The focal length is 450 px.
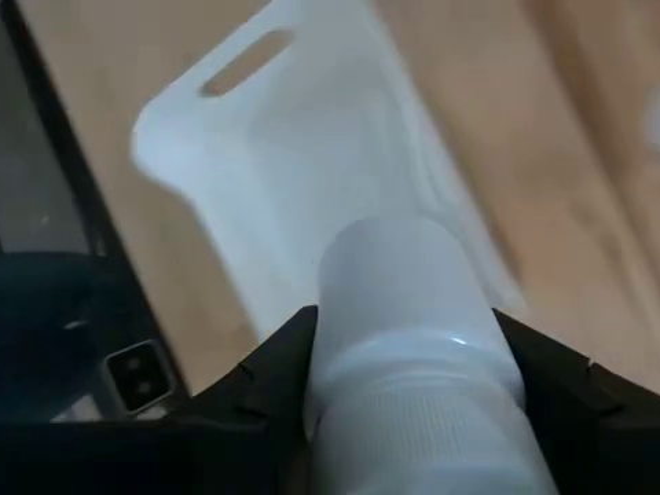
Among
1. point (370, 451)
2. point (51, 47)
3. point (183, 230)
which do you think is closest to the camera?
point (370, 451)

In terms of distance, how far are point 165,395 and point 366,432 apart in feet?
1.008

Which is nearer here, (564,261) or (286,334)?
(286,334)

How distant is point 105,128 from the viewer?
35.3cm

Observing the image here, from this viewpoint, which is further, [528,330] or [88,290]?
[88,290]

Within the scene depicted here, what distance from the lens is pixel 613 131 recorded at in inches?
8.37

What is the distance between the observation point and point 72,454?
0.037m

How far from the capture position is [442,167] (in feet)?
0.816

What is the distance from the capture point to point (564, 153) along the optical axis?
223 mm

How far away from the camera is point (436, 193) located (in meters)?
0.252

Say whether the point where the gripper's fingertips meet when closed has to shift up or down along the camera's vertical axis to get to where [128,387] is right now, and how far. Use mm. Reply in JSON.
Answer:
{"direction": "down", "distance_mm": 77}

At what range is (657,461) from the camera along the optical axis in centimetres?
4.5

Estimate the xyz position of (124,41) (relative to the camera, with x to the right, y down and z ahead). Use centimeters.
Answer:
(-14.9, -14.9, 33.4)

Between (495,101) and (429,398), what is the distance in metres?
0.210

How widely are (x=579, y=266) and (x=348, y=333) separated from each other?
197 millimetres

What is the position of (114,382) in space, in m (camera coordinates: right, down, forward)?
(-0.144, 0.092, 0.310)

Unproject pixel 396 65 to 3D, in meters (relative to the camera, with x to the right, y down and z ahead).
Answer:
(0.039, -0.104, 0.253)

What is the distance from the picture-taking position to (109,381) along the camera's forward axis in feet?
1.014

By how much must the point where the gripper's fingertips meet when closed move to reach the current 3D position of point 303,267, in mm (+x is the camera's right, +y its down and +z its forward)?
(-36, -6, 187)

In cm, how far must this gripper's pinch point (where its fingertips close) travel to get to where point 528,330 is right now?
3.0

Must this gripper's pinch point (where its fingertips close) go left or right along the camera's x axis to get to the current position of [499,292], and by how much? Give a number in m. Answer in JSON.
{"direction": "right", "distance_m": 0.078}

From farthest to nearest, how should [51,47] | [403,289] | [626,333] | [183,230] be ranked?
1. [51,47]
2. [183,230]
3. [626,333]
4. [403,289]

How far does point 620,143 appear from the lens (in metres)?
0.212

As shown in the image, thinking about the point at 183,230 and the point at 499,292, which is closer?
the point at 499,292

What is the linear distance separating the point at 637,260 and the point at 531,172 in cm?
7.0

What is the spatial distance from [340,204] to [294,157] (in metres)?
0.043

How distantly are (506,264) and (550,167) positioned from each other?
5.8cm
